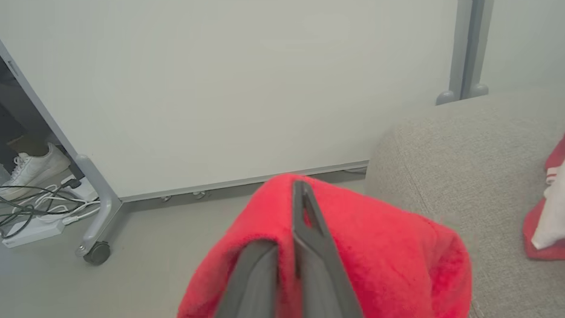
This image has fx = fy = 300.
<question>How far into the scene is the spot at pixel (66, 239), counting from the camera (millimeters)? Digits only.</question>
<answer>923</answer>
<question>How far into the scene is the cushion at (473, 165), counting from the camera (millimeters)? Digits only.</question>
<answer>304</answer>
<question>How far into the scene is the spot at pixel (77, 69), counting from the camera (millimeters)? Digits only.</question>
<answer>673</answer>
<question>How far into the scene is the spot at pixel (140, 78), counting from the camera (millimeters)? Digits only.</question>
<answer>686</answer>
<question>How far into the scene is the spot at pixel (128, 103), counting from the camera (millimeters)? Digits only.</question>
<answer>720</answer>
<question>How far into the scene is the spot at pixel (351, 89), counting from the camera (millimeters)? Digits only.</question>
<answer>694</answer>
